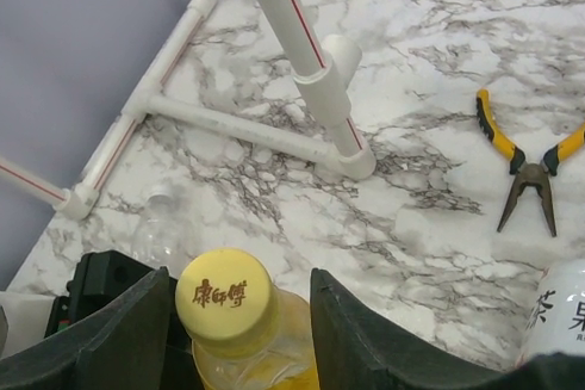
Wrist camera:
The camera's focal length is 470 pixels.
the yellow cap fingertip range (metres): 0.016
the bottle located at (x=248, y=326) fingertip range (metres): 0.021
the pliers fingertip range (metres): 0.370
